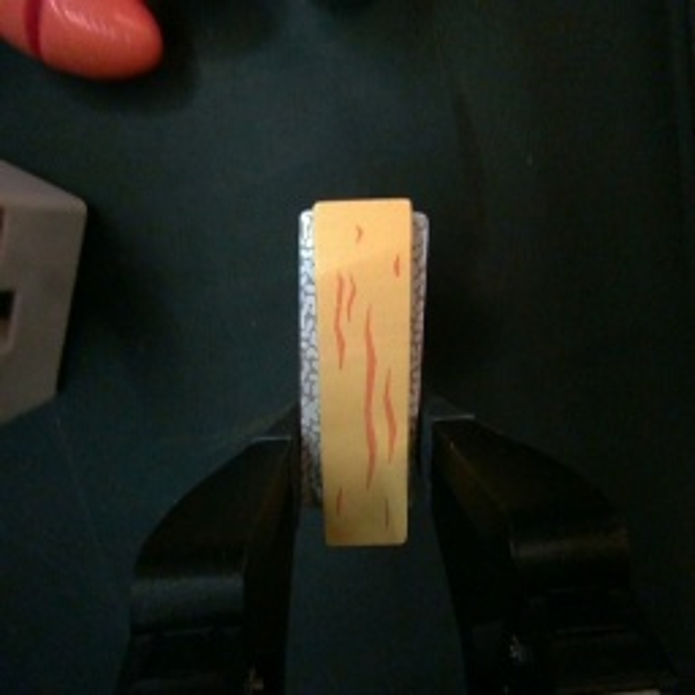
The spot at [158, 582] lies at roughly 7.0 centimeters from the camera.
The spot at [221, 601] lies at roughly 6.9 centimeters from the camera.
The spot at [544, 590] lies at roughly 7.2 centimeters from the camera.
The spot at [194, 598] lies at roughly 6.9 centimeters from the camera.
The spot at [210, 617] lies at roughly 6.9 centimeters from the camera.
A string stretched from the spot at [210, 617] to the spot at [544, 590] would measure 5.6 centimeters.
